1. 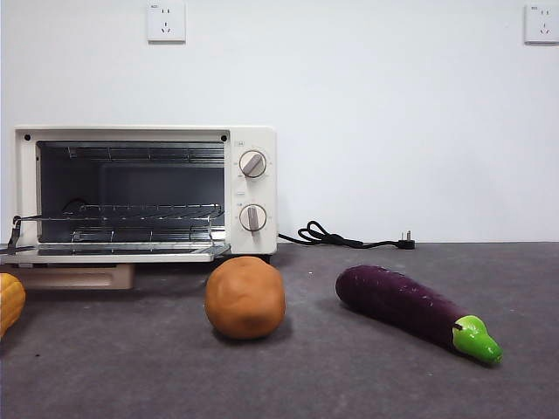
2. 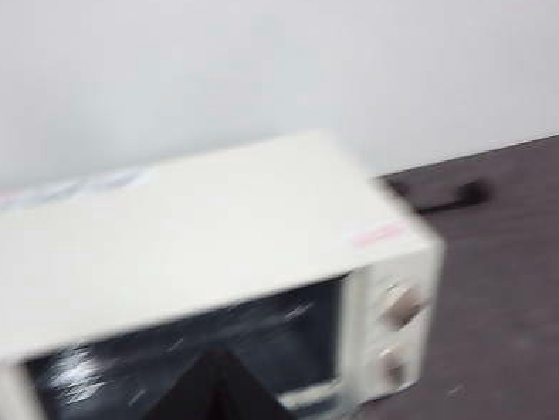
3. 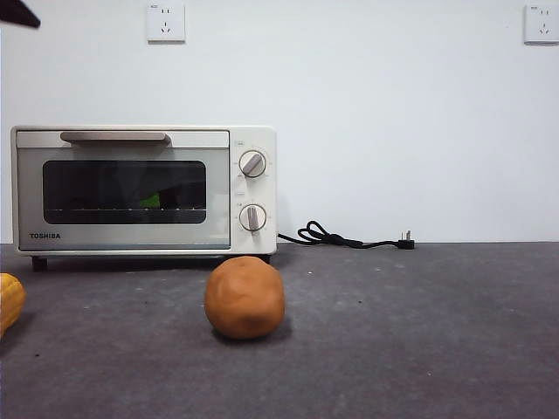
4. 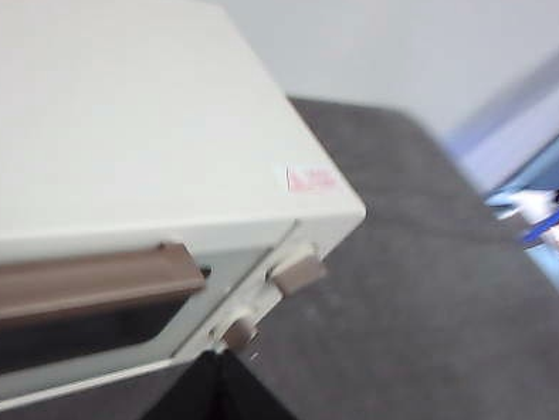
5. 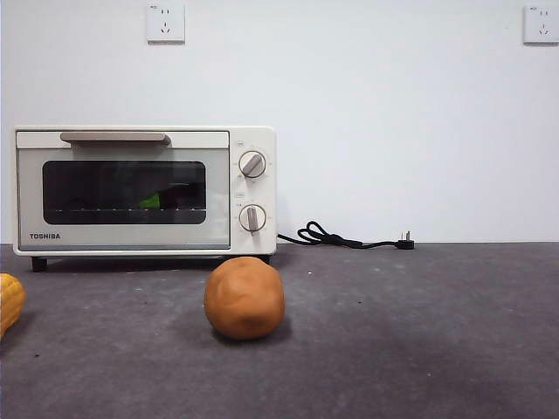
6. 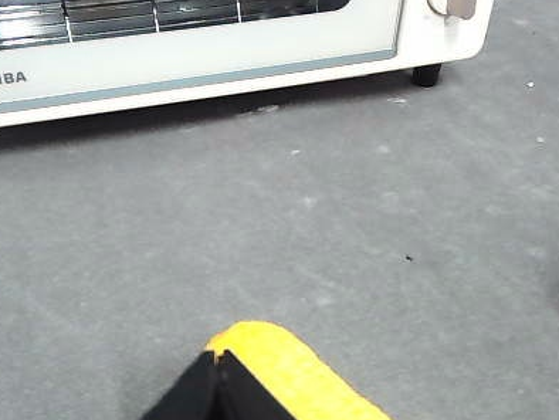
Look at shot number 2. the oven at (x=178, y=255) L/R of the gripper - left
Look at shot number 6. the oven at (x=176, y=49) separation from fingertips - 29.8 centimeters
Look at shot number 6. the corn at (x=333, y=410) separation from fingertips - 7.1 centimeters
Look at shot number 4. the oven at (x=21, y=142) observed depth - 28.7 centimeters
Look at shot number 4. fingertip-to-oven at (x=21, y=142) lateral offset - left by 8.8 centimeters
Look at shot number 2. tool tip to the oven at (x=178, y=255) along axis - 37.1 centimeters
